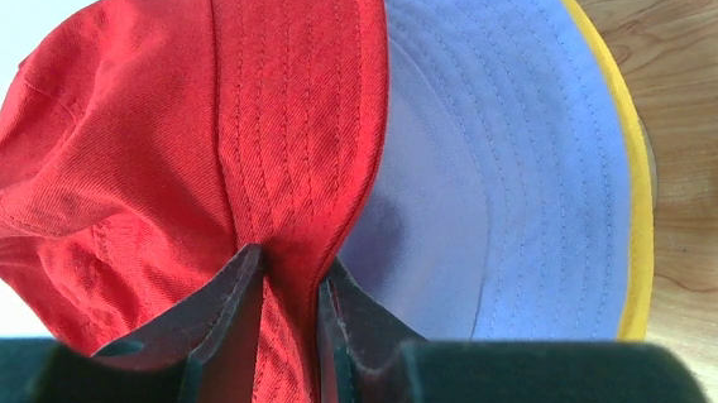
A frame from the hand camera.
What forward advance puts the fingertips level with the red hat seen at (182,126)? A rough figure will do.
3 centimetres.
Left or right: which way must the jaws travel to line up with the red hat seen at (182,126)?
It's left for the red hat seen at (182,126).
